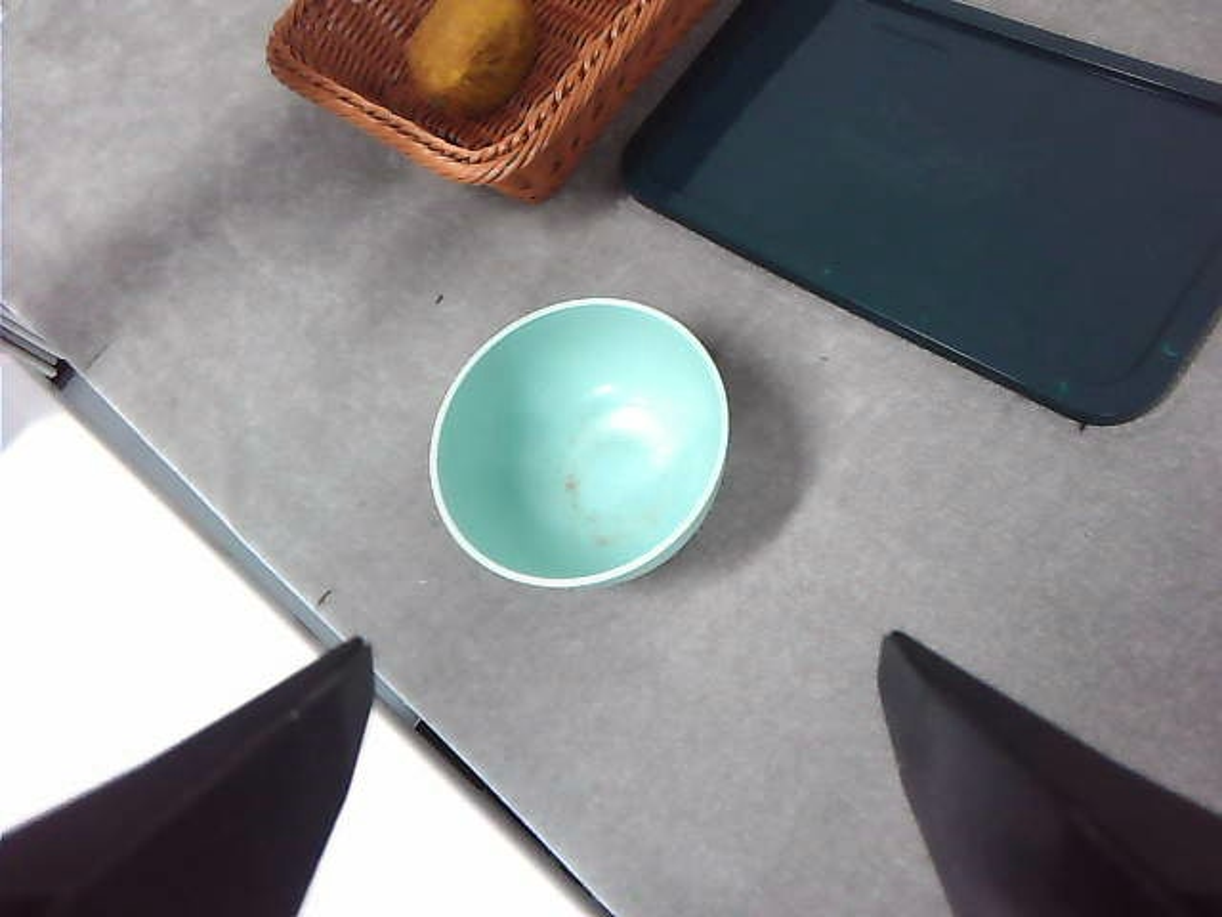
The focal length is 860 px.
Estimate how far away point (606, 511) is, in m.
0.374
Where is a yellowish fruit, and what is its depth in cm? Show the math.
Pixel: (472, 52)
Opposite edges: (407, 58), (533, 58)
Size in the image = 533 - 407 = 126 px
True size ≈ 6.4 cm
Distance from the camera = focal length * true size / size in the image = 860 * 6.4 / 126 = 43.7 cm
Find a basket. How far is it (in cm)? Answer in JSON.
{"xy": [554, 113], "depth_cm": 38.5}
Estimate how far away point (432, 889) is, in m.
0.334
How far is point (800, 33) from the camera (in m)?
0.438
